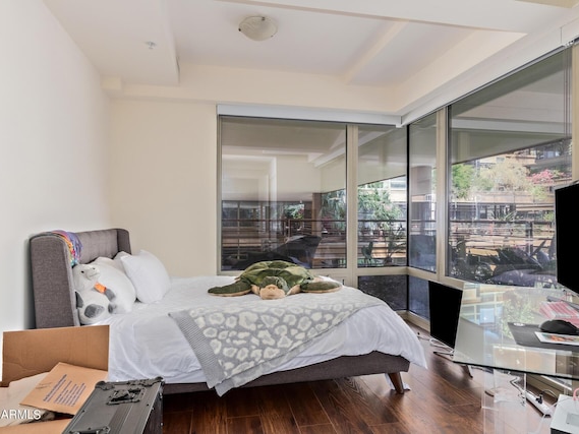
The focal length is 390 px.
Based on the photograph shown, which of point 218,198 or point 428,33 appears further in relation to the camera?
point 218,198

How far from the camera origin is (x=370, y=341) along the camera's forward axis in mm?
2456

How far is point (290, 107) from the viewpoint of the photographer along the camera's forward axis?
401cm

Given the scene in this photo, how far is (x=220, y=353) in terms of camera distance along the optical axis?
2242mm

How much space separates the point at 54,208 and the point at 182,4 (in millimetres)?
1623

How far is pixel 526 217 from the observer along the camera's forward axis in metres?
2.81

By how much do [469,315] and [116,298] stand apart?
6.37ft

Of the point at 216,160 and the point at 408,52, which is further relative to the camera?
the point at 216,160

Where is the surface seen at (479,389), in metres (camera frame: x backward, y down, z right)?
(-2.66, 1.20, 1.32)

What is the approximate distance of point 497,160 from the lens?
10.1 ft

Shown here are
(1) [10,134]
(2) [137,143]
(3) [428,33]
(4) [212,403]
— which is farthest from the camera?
(2) [137,143]

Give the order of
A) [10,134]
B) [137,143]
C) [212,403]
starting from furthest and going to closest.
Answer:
[137,143], [212,403], [10,134]

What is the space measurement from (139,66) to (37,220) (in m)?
1.64

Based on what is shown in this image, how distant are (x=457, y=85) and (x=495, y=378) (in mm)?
2393

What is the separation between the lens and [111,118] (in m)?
3.75

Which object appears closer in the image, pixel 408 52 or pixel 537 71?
pixel 537 71

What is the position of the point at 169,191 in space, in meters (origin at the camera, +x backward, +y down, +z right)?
(-3.86, -0.25, -1.19)

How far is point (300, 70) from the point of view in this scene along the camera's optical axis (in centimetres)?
389

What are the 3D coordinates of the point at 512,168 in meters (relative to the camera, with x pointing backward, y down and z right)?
(-2.94, -0.37, 1.71)

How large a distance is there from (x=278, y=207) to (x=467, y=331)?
279 cm

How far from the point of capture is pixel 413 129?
174 inches

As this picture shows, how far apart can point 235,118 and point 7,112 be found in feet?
7.99

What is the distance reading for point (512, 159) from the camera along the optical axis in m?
2.94
